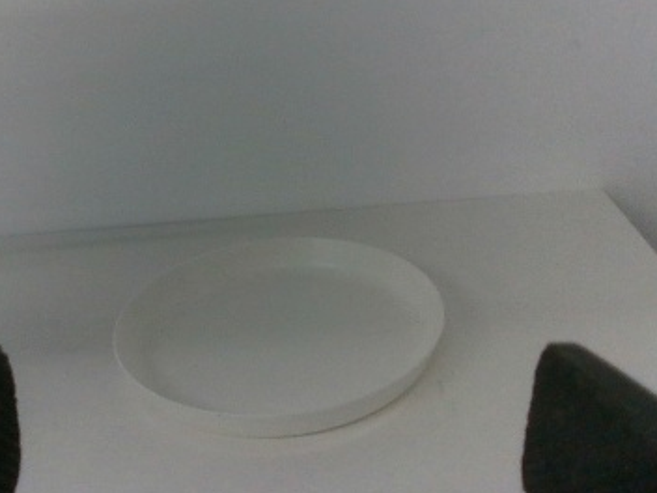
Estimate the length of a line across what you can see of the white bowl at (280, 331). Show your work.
Real span ≈ 17.8 cm
Edge pixels: (114, 338), (441, 338)
Apparent span = 441 − 114 = 327 px
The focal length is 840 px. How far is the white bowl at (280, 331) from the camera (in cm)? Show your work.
Depth = focal length × real span ÷ apparent span = 840 × 17.8 ÷ 327 = 45.7 cm
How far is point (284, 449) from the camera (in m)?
0.40
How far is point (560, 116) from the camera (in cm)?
60.7
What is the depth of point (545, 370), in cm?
11.3
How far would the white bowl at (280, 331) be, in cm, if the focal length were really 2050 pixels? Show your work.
Depth = focal length × real span ÷ apparent span = 2050 × 17.8 ÷ 327 = 111.6 cm
